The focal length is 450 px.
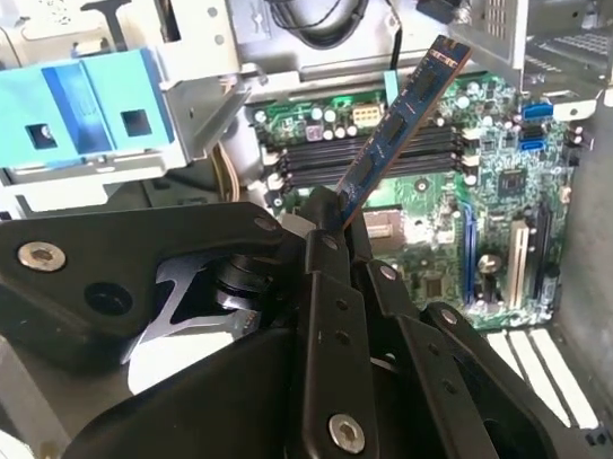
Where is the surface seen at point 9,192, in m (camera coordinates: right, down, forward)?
(-0.140, -0.018, 0.212)

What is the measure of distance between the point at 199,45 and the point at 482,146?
24.1 centimetres

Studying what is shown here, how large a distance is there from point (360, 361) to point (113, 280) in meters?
0.044

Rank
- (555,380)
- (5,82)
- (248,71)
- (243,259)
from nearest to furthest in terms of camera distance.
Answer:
(243,259) → (5,82) → (248,71) → (555,380)

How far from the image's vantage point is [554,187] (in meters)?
0.354

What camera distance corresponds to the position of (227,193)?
0.377 m

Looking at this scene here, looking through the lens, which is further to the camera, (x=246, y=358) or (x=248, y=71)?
(x=248, y=71)

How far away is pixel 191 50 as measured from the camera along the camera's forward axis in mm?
179

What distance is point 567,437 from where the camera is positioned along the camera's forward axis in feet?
0.283

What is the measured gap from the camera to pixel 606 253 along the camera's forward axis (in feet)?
1.047

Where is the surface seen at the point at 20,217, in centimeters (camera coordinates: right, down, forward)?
(-14.0, -0.6, 22.0)

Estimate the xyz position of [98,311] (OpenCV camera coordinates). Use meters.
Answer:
(-0.031, 0.012, 0.068)

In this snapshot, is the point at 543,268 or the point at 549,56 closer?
the point at 549,56

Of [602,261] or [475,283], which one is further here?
[475,283]

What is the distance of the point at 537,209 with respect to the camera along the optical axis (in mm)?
364

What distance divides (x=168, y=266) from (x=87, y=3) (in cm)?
14.1

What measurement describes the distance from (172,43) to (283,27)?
155 millimetres

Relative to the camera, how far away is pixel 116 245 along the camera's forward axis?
0.265 ft

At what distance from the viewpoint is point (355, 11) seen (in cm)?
30.2

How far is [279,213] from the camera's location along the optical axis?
37.7 centimetres

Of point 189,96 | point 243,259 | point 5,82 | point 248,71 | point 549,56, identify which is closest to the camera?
point 243,259

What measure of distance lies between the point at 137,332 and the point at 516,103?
32.9 centimetres

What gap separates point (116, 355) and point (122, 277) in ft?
0.042
